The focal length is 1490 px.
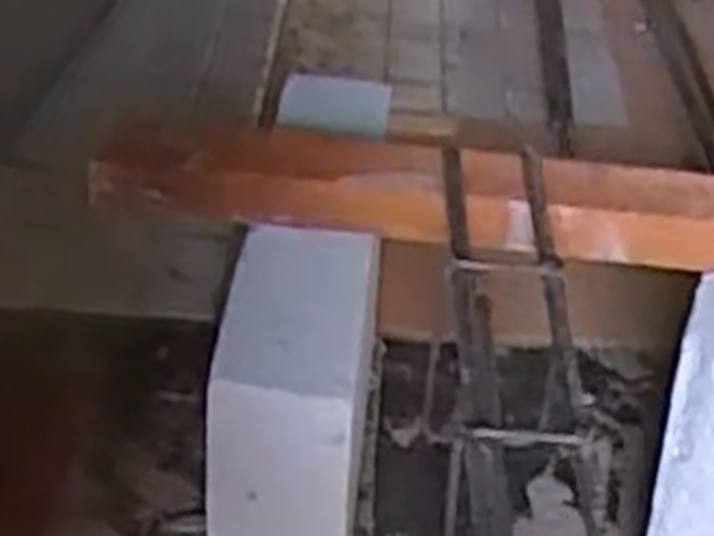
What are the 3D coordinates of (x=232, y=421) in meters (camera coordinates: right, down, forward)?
(-0.064, 0.080, 0.780)

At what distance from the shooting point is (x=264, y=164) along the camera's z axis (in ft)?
3.060

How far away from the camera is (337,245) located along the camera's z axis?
90.0 centimetres

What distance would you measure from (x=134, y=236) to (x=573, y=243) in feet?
1.883

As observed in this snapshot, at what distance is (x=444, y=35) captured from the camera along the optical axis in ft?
5.782

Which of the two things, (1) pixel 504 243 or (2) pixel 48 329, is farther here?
(2) pixel 48 329

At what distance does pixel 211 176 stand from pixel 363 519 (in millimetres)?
296

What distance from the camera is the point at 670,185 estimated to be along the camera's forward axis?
93.7 centimetres

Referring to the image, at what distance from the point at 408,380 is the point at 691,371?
1.168 feet

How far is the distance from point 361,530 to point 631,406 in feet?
0.800

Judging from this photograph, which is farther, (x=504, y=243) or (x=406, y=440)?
(x=406, y=440)

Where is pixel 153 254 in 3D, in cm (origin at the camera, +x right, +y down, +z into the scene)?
(-17.7, -1.2, 132.2)

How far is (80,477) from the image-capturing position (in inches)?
42.83

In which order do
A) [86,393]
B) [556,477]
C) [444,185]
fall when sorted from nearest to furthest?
[444,185]
[556,477]
[86,393]

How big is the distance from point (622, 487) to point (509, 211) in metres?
0.249

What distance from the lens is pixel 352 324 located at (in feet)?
2.681

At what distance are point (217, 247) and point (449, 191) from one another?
0.415 m

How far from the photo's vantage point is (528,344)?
4.038 feet

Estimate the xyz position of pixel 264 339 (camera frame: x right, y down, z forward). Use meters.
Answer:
(-0.049, 0.039, 0.809)

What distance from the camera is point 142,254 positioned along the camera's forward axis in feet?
4.385

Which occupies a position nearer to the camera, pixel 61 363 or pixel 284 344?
pixel 284 344

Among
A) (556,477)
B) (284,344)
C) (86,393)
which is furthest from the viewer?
(86,393)

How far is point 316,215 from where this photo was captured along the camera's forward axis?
0.929 m
